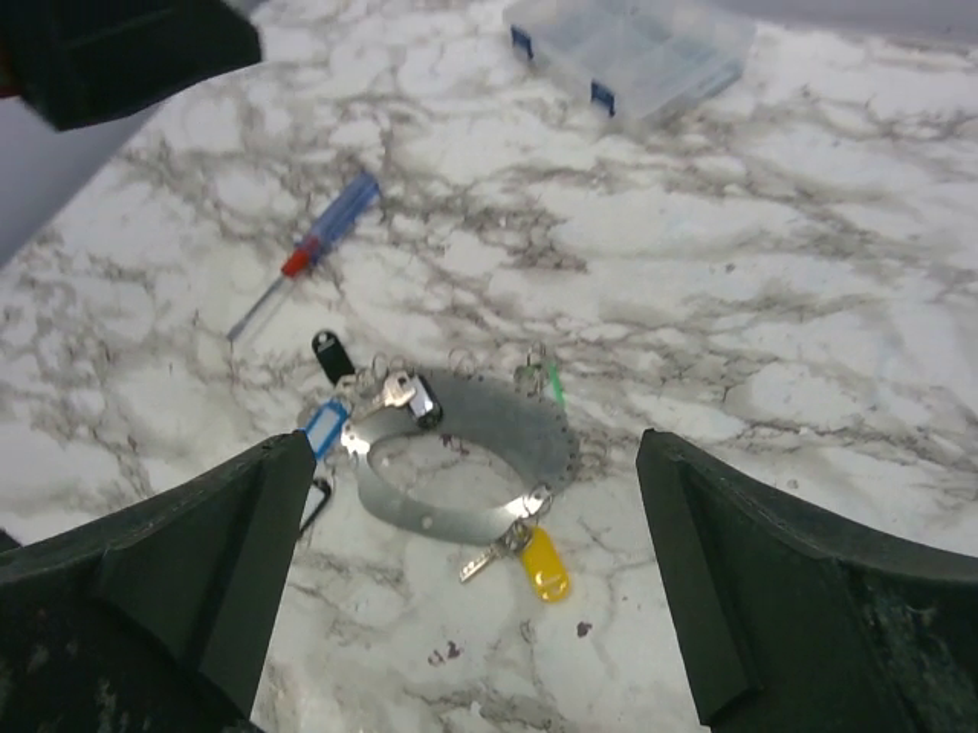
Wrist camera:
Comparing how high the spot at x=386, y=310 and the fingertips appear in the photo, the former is higher.
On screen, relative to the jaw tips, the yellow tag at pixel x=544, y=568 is lower.
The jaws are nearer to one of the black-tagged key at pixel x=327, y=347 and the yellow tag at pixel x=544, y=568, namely the yellow tag.
